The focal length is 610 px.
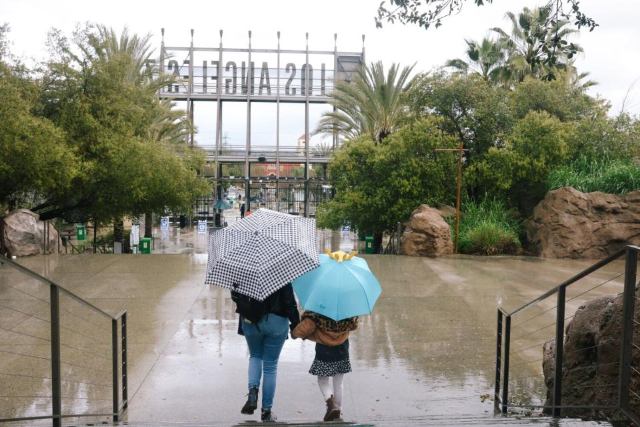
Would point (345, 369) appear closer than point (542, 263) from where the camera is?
Yes

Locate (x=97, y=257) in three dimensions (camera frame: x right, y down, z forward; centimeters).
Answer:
(-488, 97, 1336)

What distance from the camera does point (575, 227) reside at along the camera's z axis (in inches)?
563

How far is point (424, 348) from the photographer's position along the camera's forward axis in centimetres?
700

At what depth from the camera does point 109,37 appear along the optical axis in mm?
21328

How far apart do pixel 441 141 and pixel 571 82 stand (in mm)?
16896

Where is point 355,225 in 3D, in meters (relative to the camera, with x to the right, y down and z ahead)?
(1.25, 0.43, 21.38)

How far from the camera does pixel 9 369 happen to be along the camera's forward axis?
19.9 ft

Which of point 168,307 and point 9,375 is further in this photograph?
point 168,307

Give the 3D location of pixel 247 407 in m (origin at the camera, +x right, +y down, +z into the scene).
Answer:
(-0.56, 1.50, 4.70)

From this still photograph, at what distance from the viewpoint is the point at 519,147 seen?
1678 cm

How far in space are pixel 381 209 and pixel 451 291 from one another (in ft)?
27.6

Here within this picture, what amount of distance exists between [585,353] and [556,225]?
10.2 meters

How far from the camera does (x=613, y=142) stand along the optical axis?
17.1 m

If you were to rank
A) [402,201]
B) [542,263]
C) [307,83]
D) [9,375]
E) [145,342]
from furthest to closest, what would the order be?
1. [307,83]
2. [402,201]
3. [542,263]
4. [145,342]
5. [9,375]

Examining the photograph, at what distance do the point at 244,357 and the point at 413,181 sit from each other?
37.7ft

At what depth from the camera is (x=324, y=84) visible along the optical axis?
39.3 metres

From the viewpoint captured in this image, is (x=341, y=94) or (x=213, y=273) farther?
(x=341, y=94)

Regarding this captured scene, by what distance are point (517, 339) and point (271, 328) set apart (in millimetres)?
4003

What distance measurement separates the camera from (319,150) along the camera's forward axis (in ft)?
136

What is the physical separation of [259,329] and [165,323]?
12.9ft

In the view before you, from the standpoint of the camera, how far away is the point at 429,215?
14750 millimetres

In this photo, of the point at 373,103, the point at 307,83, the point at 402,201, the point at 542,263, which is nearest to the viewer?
the point at 542,263
